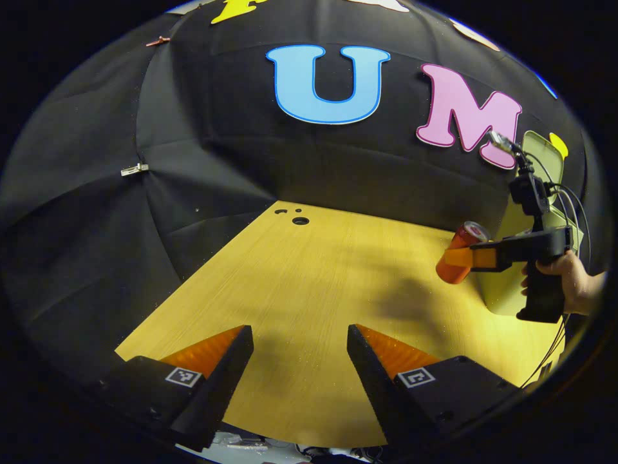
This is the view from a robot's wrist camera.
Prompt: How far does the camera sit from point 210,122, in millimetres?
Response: 555 mm.

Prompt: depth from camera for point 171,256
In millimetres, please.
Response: 655 mm.

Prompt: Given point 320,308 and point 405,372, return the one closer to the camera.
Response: Point 405,372.

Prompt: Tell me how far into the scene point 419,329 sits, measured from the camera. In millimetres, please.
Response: 303 mm.

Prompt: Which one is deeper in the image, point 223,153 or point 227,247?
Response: Point 223,153.

